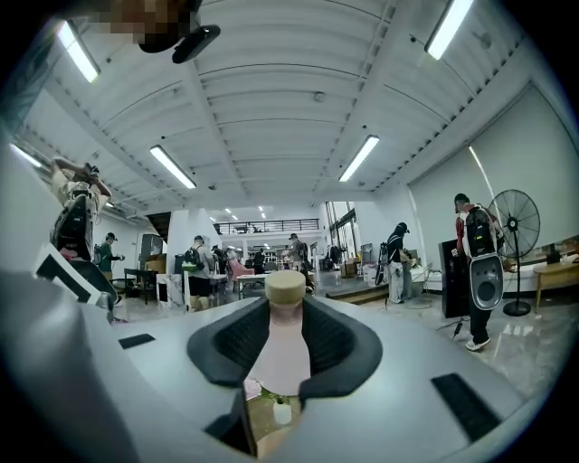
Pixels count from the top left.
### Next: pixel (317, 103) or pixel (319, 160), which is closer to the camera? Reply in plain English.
Of pixel (317, 103) and pixel (319, 160), the shallower in depth is pixel (317, 103).

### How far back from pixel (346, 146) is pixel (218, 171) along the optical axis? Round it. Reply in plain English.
Along the optical axis, pixel (218, 171) is offset behind pixel (346, 146) by 0.5 metres.

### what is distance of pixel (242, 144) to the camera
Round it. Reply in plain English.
Along the camera's viewing axis, pixel (242, 144) is 1.9 metres out.

